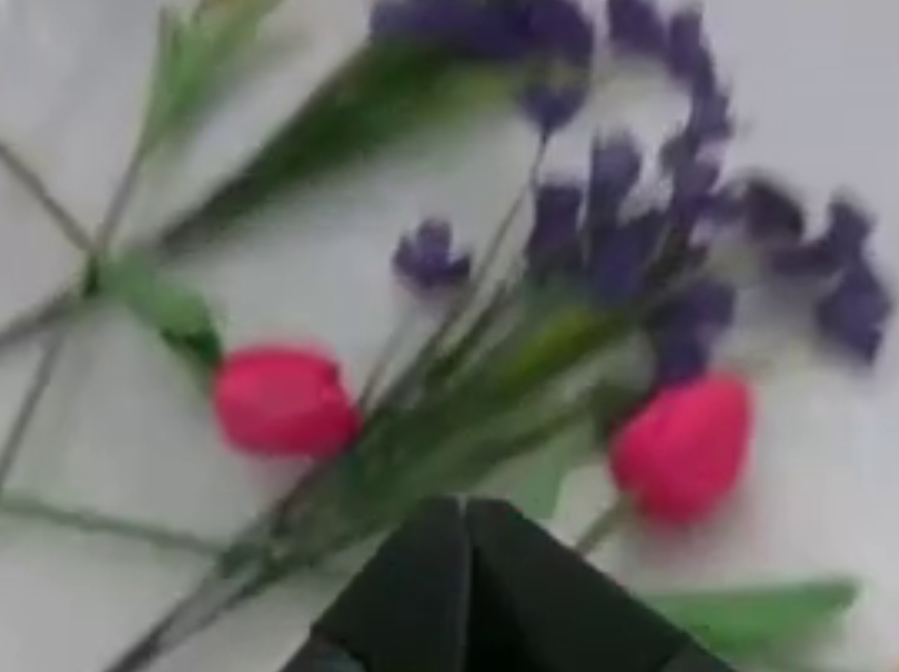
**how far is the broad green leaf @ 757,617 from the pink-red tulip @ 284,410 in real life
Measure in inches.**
5.7 in.

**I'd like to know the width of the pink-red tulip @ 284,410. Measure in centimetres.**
4.2 cm.

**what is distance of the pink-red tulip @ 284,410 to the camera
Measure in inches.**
12.7 in.

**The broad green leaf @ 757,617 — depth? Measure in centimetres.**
28.7 cm.

